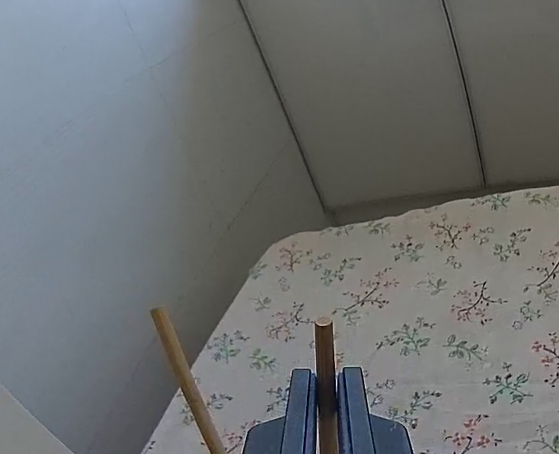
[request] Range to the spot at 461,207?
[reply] Close to 0.546 metres.
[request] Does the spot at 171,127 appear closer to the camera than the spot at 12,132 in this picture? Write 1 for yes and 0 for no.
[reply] 0
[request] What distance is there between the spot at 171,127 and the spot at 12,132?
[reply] Looks like 0.291 metres.
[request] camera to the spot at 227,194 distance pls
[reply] It's about 0.831 metres away.
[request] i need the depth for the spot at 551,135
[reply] Estimated at 0.858 metres.
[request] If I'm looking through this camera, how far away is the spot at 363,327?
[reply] It's roughly 0.459 metres from the lens.
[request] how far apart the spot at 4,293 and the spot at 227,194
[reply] About 0.461 metres apart.
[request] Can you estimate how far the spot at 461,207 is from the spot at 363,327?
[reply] About 0.208 metres.
